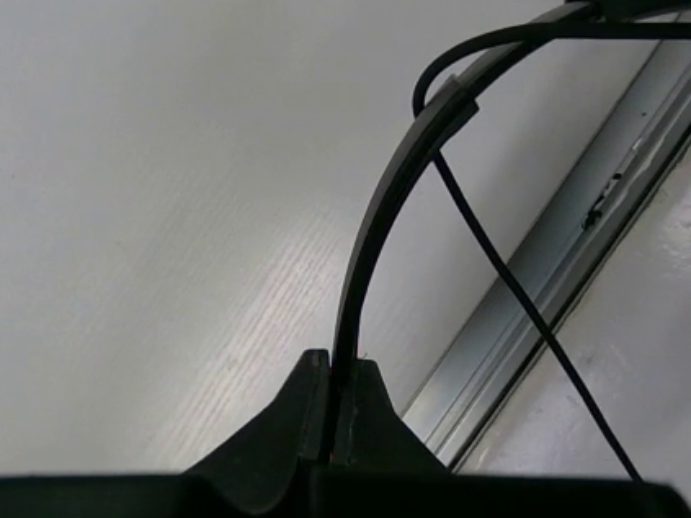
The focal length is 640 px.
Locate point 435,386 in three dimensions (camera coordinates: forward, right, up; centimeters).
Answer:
(35.3, 5.0, -7.1)

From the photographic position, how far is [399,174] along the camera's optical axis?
0.11 metres

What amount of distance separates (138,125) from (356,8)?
136 millimetres

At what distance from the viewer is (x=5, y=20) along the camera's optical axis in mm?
370

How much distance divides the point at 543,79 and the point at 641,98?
0.05 meters

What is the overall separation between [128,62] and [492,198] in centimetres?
21.4

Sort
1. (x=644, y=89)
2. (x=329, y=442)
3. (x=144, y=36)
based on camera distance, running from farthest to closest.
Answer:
(x=144, y=36) > (x=644, y=89) > (x=329, y=442)

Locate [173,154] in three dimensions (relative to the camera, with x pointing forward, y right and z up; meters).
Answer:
(0.363, -0.095, 0.058)

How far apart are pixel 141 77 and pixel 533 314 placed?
252 mm

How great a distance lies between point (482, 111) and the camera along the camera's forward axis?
34.7cm

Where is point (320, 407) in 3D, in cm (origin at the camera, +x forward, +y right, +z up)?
(10.7, -0.4, -2.5)

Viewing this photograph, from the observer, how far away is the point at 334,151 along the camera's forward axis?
13.96 inches

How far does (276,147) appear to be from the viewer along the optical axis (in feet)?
1.17

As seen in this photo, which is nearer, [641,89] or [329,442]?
[329,442]

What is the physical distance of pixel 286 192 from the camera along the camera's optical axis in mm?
357

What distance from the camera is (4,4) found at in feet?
1.21

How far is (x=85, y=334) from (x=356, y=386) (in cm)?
29.4

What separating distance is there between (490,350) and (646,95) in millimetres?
159

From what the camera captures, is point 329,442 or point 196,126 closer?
point 329,442

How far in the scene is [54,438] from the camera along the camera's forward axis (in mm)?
373

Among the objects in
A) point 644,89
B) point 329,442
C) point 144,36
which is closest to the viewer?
point 329,442

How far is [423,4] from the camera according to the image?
1.143 feet
